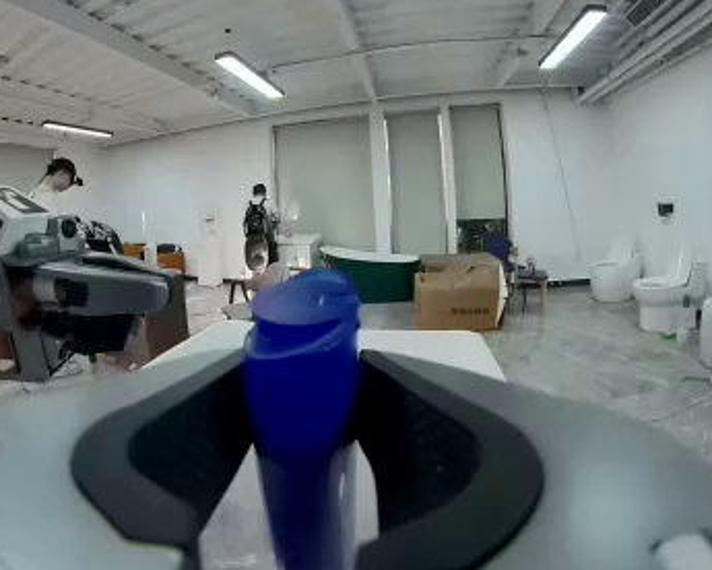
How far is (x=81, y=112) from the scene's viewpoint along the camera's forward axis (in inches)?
117.86

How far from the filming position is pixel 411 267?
3.981m

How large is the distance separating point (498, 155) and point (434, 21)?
229.7cm

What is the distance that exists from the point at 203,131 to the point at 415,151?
11.483 ft

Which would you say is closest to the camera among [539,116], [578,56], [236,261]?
[578,56]

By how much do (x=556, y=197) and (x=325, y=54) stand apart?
3.598m

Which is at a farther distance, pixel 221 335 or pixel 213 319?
pixel 213 319

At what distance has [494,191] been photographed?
417.7 centimetres

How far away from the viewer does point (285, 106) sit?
3.949m

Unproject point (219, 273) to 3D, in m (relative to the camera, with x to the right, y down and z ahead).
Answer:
(-2.195, -0.114, 4.812)

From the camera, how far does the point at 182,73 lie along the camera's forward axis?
2.497m

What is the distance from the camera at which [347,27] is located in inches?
78.31

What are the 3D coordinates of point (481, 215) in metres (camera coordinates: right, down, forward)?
(1.820, -0.918, 4.307)

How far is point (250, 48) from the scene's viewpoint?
2405 mm

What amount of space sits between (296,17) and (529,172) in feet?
11.781

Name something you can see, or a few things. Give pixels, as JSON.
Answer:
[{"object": "plain blue bottle", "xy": [302, 302]}]

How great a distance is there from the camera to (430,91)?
3620mm

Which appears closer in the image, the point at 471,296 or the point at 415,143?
the point at 471,296
